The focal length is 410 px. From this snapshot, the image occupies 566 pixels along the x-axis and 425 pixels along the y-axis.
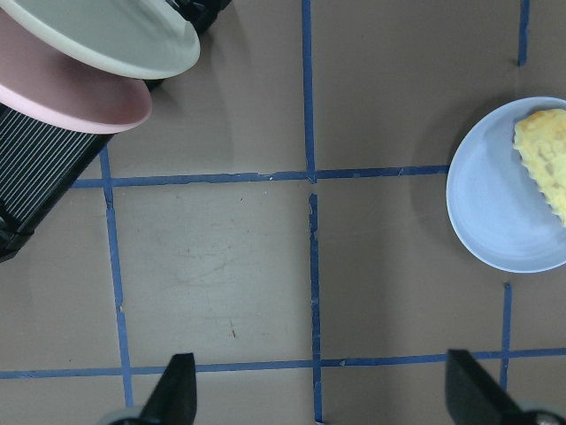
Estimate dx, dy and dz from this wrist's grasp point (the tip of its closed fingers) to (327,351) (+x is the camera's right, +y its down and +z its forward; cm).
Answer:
(4.1, 11.6, 36.1)

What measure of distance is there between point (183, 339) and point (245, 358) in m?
0.081

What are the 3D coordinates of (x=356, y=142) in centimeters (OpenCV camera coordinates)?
(8.4, -8.3, 48.0)

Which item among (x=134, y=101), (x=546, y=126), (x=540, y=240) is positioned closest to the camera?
(x=134, y=101)

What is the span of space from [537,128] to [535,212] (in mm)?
106

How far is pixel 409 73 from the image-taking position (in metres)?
0.468

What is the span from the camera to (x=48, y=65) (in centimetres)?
32.2

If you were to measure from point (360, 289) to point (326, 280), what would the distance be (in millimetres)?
44

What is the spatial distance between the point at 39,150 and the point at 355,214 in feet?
1.207

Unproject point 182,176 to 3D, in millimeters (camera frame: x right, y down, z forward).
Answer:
(-121, -44, 483)

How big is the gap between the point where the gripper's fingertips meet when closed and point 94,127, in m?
0.266

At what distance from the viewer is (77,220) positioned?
0.489m

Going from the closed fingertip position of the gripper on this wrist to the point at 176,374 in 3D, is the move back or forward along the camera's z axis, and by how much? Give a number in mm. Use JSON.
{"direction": "back", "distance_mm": 30}

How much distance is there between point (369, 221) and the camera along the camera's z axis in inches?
19.48

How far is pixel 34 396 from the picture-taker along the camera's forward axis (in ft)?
1.722

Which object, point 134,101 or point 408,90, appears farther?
point 408,90

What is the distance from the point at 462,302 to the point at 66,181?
498 mm

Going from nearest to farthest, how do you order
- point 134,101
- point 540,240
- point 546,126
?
point 134,101, point 546,126, point 540,240

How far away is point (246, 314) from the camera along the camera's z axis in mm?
512

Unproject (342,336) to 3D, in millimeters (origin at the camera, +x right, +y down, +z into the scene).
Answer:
(72, 155, 518)

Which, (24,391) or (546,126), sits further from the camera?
(24,391)

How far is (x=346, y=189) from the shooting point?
0.488m

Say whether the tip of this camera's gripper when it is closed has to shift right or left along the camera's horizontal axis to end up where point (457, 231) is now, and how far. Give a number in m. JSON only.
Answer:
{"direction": "right", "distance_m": 0.184}

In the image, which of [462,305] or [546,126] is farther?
[462,305]

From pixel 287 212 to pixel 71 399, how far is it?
1.215 ft

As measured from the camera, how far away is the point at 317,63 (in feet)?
1.525

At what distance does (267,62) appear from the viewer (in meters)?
0.464
